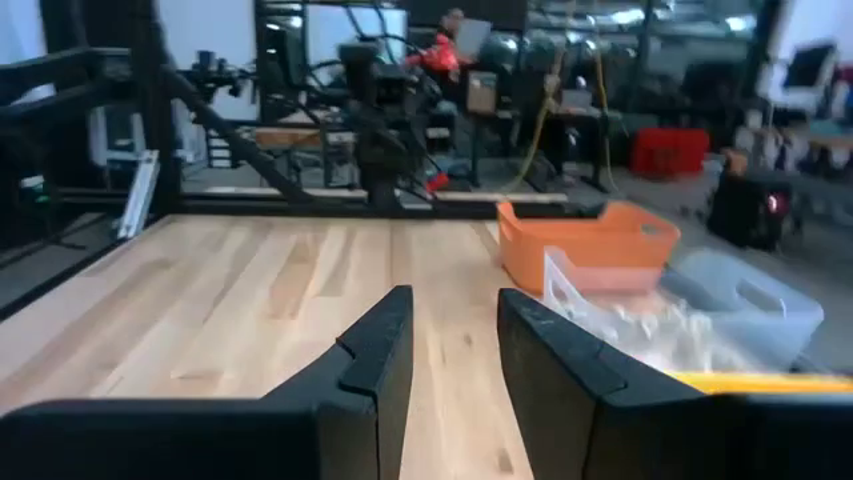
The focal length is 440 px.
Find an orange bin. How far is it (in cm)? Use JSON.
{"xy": [620, 244], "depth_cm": 49.2}
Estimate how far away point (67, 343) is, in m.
0.385
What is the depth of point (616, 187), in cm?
453.9
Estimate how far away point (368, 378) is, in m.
0.063
